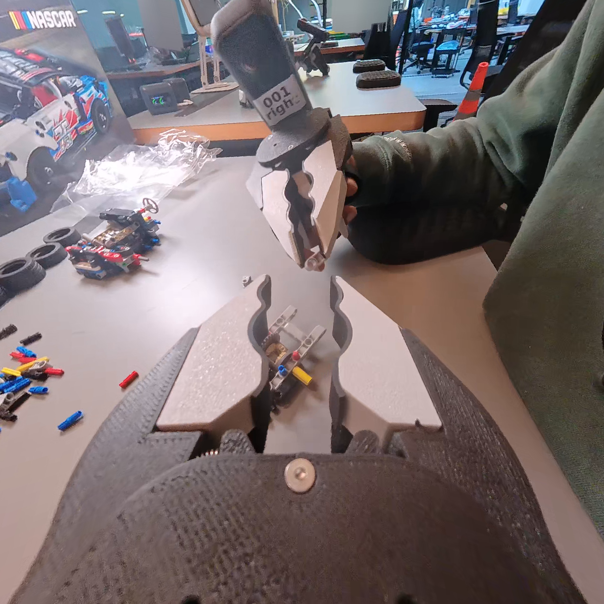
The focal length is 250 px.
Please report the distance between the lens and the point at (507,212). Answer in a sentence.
The depth at the point at (507,212) is 32.0 centimetres.
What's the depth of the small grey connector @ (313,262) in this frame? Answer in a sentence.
The small grey connector @ (313,262) lies at roughly 16.3 centimetres from the camera.
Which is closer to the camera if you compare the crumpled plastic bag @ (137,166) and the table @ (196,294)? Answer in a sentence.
Comparing the crumpled plastic bag @ (137,166) and the table @ (196,294), the smaller distance from the camera belongs to the table.
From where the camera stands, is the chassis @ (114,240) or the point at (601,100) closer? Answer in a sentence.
In this photo, of the chassis @ (114,240) and the point at (601,100), the one closer to the camera is the point at (601,100).
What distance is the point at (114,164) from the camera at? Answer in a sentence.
From the lens, the point at (114,164) is about 44.8 centimetres away.
